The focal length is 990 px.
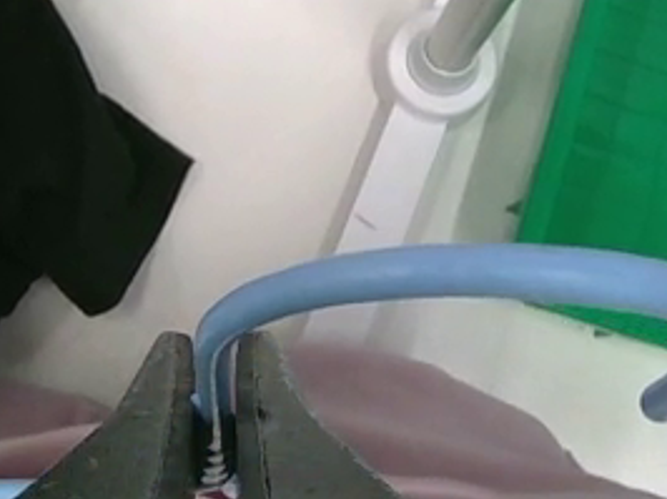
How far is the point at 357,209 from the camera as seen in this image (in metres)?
0.482

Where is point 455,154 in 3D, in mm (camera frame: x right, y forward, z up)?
(62, 513, 49)

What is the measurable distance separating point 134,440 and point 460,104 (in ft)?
1.341

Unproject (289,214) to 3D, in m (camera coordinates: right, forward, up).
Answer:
(-0.023, 0.497, 0.018)

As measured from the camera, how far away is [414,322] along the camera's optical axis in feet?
1.637

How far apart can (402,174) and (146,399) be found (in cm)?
38.6

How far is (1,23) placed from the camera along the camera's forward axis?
446 mm

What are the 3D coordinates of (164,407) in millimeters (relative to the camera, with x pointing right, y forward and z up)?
(-19, 107, -17)

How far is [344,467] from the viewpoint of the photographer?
0.094 metres

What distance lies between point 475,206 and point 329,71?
0.102 m

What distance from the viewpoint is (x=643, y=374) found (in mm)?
511

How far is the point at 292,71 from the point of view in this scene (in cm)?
50.6

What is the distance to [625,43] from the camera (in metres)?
0.533

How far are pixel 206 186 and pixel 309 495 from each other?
1.359 feet

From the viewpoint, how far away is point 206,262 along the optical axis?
19.20 inches

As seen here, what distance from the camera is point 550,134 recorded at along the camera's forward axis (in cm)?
45.7
